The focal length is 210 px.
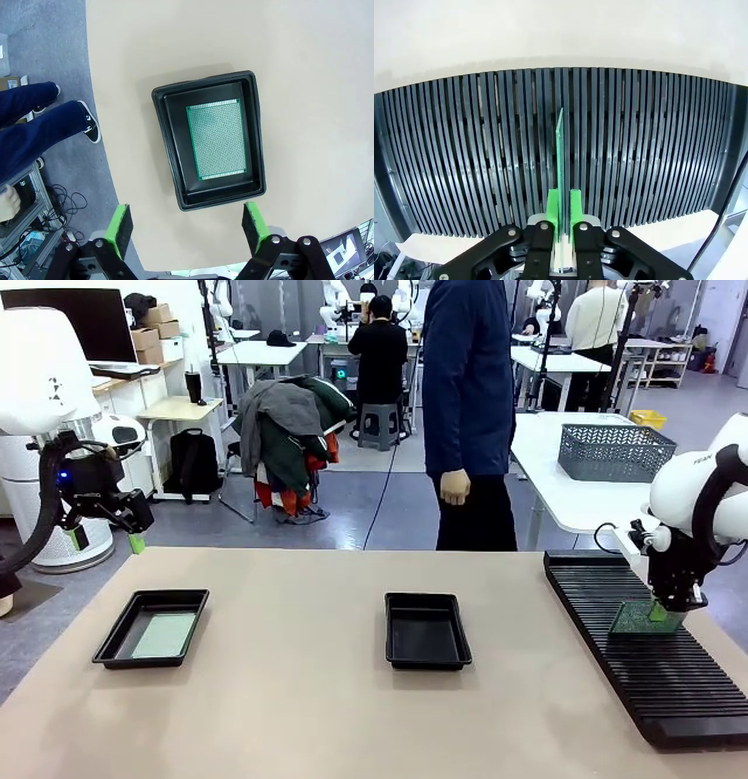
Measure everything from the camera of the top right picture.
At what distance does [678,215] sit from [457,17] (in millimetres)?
348

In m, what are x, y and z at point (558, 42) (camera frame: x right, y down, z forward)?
(-0.002, -0.098, 0.179)

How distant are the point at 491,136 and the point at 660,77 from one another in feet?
0.55

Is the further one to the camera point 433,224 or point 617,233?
point 433,224

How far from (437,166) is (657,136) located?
0.744 feet

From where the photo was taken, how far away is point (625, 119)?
7.41 inches

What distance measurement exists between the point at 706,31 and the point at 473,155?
299 millimetres

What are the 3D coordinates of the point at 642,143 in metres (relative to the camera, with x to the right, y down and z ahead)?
(0.082, -0.003, 0.199)

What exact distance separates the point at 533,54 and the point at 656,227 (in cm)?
27.3

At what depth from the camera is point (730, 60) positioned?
195 millimetres

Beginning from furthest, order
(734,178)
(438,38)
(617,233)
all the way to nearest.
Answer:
(734,178), (438,38), (617,233)

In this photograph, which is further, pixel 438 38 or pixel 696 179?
pixel 696 179

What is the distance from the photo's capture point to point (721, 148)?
0.690 feet

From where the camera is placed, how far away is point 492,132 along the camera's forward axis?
180 millimetres

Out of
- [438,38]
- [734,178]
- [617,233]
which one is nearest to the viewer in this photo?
[617,233]

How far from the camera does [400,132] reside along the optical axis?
17.1cm

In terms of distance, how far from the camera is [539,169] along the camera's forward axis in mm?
200

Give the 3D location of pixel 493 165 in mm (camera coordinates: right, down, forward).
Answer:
(-63, 18, 190)

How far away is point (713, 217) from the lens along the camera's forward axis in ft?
0.93

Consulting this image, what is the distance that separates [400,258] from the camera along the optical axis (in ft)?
3.49

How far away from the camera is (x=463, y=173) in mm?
189

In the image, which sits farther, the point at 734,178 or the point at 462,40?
the point at 734,178

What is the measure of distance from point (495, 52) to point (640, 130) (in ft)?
0.51
